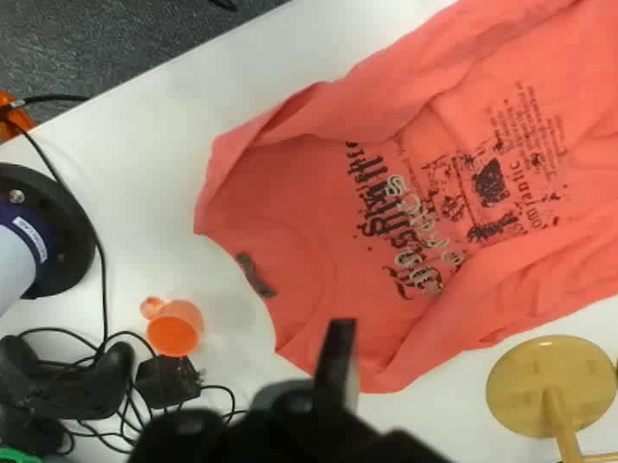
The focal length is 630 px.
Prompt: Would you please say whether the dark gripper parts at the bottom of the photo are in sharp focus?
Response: No, they're blurry

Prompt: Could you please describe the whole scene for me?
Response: A coral-coloured shirt with dark printed lettering is spread out on a white table, with its sides folded inward. Around it are a small orange cup, a tangle of black cables, a yellow stand with a round base, and part of a machine with a round black base. Dark grey carpet is visible beyond the table's edge, and blurry dark gripper parts show at the bottom.

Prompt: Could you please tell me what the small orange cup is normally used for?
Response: Holding drinks

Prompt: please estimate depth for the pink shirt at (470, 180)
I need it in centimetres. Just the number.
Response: 65.2

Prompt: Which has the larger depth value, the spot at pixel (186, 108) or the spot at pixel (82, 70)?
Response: spot at pixel (82, 70)

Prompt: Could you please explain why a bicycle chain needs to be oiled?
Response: Oil reduces friction and helps prevent rust, so the chain runs smoothly and lasts longer.

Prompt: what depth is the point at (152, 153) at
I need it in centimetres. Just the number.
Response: 68.8

